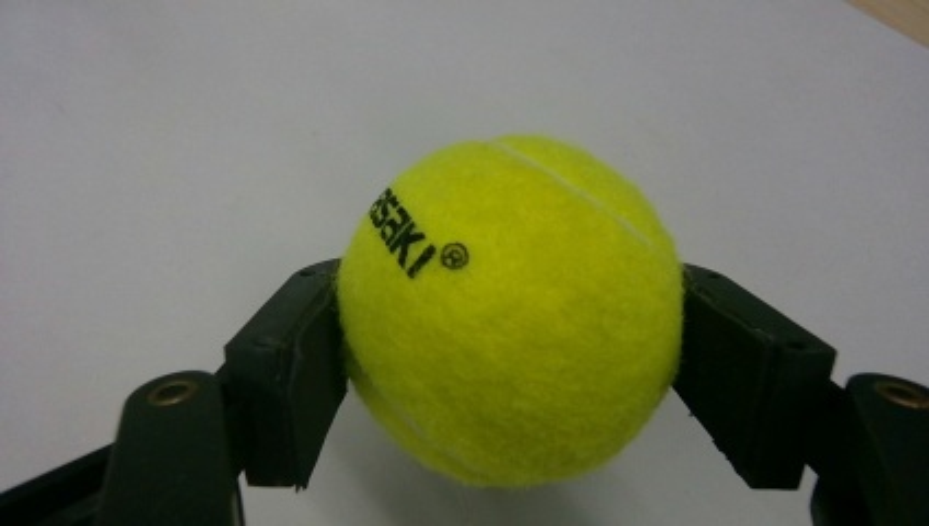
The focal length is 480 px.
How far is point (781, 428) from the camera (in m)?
0.07
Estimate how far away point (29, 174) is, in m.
0.16
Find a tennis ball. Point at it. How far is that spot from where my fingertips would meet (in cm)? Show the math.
Where the fingertips would meet: pixel (501, 290), depth ≈ 11.2 cm
Tennis ball: pixel (511, 290), depth ≈ 6.7 cm
Forward = object depth − fingertip depth = 6.7 − 11.2 = -4.5 cm
Right of the fingertips ≈ -0.2 cm
Down from the fingertips ≈ -0.3 cm
Total distance = √(forward² + right² + down²) = √((-4.5)² + (-0.2)² + (-0.3)²) = 4.5 cm
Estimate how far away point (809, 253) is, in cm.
17.1
